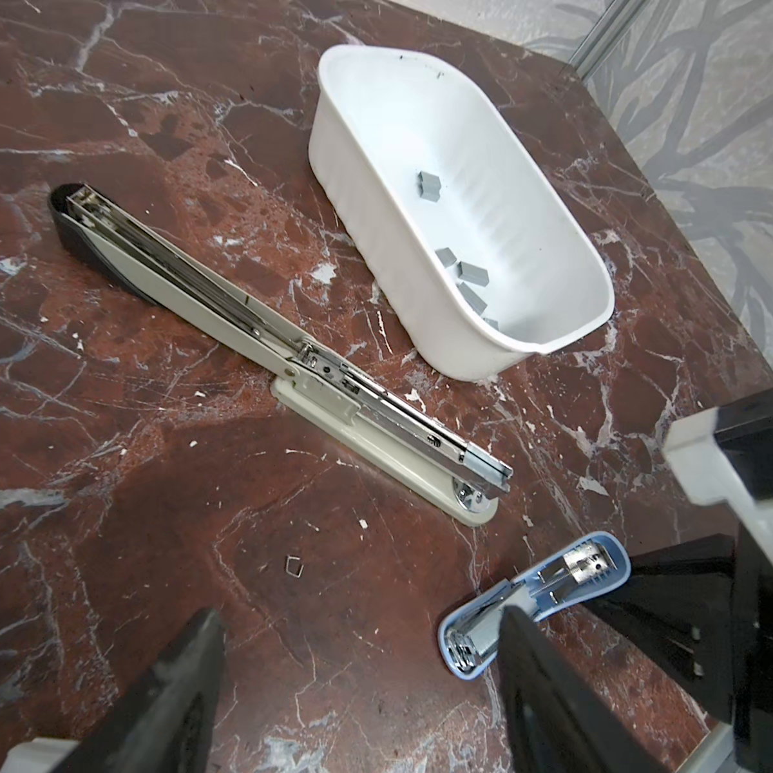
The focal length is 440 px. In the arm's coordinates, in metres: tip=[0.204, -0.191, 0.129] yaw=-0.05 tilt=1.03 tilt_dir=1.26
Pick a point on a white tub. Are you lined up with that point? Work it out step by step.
White tub: pixel (379, 221)
Where the gripper would land, going straight down: (244, 642)
Gap right in the picture ≈ 0.051 m
Gap up in the picture ≈ 0.220 m
Picture right, in the arm's axes = (cos(yaw), sin(yaw)) = (cos(-0.05), sin(-0.05)) = (0.999, -0.050)
Picture up, in the arm's axes = (-sin(yaw), cos(yaw)) = (0.050, 0.999)
Move = gap right · picture right + gap up · picture up = 0.051 · (0.999, -0.050) + 0.220 · (0.050, 0.999) = (0.062, 0.217) m
Goal = tip + move = (0.204, -0.191) + (0.062, 0.217) = (0.266, 0.026) m
Distance to move = √(0.062² + 0.217²) = 0.226 m
Lined up (within 0.02 m)? 0.226 ≥ 0.02, so no
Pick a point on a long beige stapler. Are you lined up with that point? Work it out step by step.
Long beige stapler: pixel (265, 348)
Where the gripper would land, going straight down: (244, 642)
Gap right in the picture ≈ -0.009 m, after correcting for the viewing angle (in raw pixels, the point is right of the landing spot)
Gap up in the picture ≈ 0.124 m
Picture right, in the arm's axes = (cos(yaw), sin(yaw)) = (cos(-0.05), sin(-0.05)) = (0.999, -0.050)
Picture up, in the arm's axes = (-sin(yaw), cos(yaw)) = (0.050, 0.999)
Move = gap right · picture right + gap up · picture up = -0.009 · (0.999, -0.050) + 0.124 · (0.050, 0.999) = (-0.003, 0.124) m
Goal = tip + move = (0.204, -0.191) + (-0.003, 0.124) = (0.201, -0.067) m
Distance to move = √((-0.003)² + 0.124²) = 0.124 m
Lined up (within 0.02 m)? 0.124 ≥ 0.02, so no
